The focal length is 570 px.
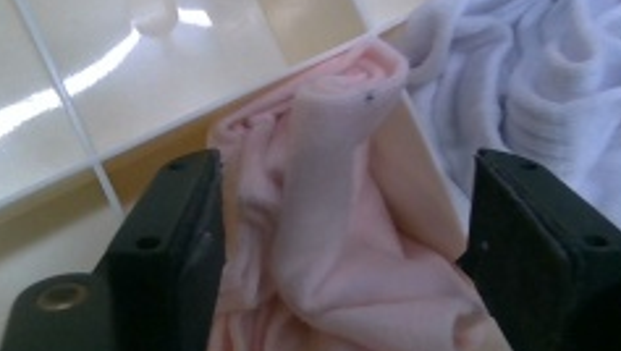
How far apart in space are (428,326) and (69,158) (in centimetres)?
9.1

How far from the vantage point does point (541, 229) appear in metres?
0.072

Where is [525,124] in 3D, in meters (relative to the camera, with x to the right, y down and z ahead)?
(0.039, -0.009, 0.105)

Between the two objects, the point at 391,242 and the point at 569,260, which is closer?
the point at 569,260

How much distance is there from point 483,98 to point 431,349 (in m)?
0.049

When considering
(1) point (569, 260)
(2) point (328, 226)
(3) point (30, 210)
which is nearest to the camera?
(1) point (569, 260)

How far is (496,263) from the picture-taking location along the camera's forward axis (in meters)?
0.084

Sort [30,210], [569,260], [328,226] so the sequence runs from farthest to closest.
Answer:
[30,210] → [328,226] → [569,260]

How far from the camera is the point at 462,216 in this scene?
0.381ft

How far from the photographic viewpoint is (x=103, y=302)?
0.062 metres

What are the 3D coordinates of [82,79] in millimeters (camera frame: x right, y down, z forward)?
(-56, -23, 136)

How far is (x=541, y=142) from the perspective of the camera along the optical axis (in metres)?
0.104

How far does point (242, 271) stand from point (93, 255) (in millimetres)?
46

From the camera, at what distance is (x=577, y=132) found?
3.92 inches

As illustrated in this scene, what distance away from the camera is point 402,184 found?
12.1 cm

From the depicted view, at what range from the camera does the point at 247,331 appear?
0.123 meters

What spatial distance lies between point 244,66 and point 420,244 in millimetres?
66

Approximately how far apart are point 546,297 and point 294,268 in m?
0.048

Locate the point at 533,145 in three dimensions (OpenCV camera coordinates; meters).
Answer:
(0.041, -0.006, 0.105)

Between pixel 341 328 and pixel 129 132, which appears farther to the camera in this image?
pixel 129 132

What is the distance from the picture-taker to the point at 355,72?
10.6cm

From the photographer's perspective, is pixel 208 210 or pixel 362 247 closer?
pixel 208 210
